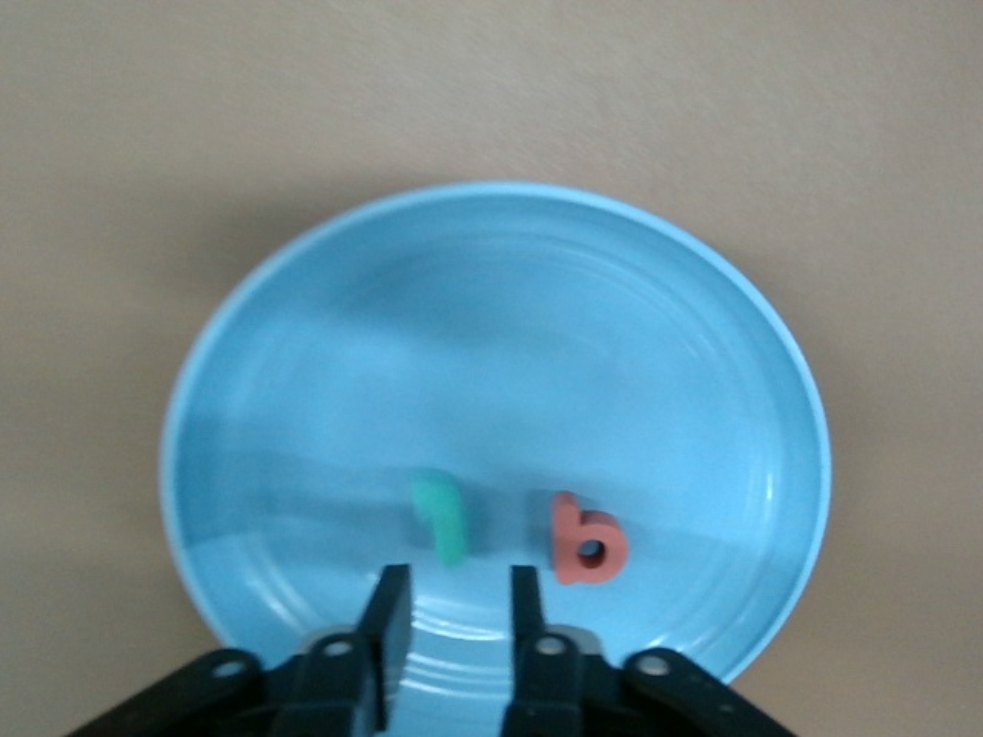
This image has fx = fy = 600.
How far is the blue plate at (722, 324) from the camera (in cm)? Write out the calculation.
True size ≈ 19.4 cm
Opposite edges: (168, 531), (812, 379)
Apparent size = √((812 − 168)² + (531 − 379)²) = 662 px
Distance from the camera = focal length × true size / apparent size = 600 × 19.4 / 662 = 17.6 cm
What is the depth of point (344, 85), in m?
0.163
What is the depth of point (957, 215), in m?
0.177
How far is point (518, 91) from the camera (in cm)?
16.5
